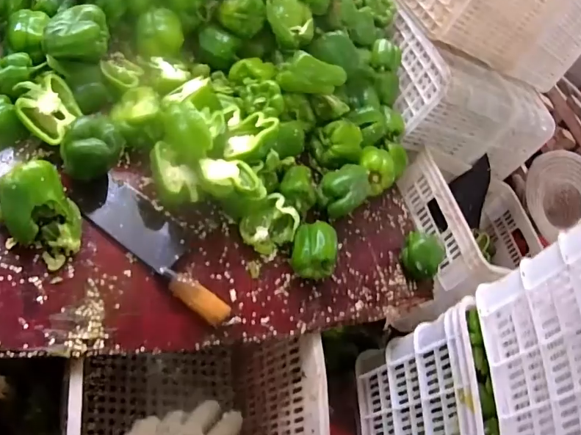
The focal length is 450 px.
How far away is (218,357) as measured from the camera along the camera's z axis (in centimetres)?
86.0

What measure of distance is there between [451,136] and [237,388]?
29.06 inches

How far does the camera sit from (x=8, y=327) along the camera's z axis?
0.425 meters

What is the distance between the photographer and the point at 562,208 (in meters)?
1.374

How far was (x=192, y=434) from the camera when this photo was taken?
1.140 ft

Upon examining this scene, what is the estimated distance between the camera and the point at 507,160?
1243mm

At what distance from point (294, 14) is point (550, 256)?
1.945ft

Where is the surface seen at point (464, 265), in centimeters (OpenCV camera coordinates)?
(36.9, 10.3, 90.1)

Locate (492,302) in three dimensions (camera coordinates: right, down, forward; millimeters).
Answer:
(313, 130, 633)

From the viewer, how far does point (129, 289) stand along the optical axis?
1.750 feet

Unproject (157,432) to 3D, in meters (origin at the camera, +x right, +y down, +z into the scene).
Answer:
(-0.104, 0.183, 0.338)

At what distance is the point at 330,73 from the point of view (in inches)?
30.06

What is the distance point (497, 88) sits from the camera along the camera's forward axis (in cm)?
101.1

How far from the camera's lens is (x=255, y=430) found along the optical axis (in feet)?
2.432
